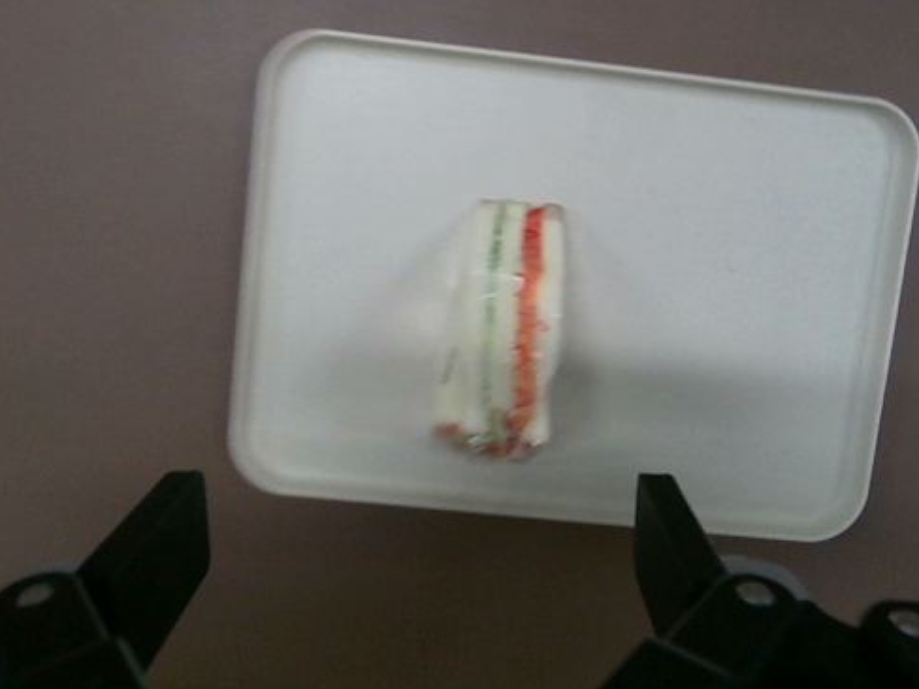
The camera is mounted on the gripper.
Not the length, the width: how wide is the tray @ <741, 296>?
10.6 in.

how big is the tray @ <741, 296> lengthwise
15.2 in.

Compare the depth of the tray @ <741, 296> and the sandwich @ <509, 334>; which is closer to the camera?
The sandwich.

